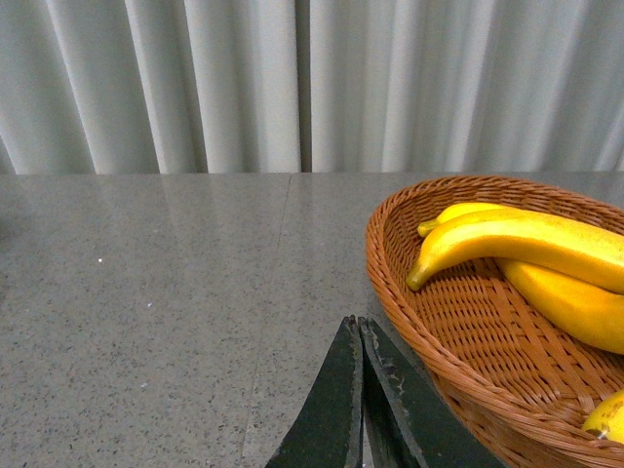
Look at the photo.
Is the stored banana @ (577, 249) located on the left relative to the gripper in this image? no
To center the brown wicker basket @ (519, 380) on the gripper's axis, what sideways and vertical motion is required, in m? right by 0.133 m; down by 0.146 m
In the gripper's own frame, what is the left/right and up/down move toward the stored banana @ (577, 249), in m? right by 0.191 m; down by 0.082 m
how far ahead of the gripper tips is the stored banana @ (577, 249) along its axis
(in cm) ~17.2 cm
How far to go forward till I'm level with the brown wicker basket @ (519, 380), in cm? ~10.4 cm
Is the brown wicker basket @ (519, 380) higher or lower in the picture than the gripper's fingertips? lower
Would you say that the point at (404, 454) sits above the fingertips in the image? no
